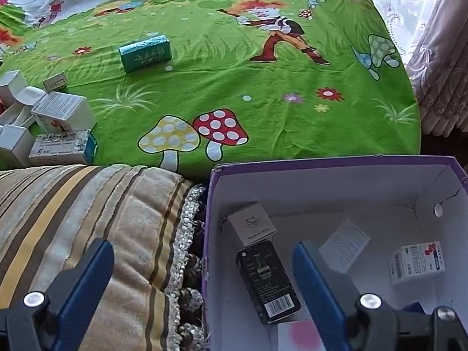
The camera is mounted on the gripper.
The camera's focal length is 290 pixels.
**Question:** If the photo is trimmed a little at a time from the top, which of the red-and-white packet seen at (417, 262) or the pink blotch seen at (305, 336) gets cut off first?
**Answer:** the red-and-white packet

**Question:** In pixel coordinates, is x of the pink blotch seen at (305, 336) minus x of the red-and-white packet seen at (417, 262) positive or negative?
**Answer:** negative

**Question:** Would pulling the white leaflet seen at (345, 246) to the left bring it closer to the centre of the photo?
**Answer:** yes

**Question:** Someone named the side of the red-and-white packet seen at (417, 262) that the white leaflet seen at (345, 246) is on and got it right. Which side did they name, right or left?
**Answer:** left

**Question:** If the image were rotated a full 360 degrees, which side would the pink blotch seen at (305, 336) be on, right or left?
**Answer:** right

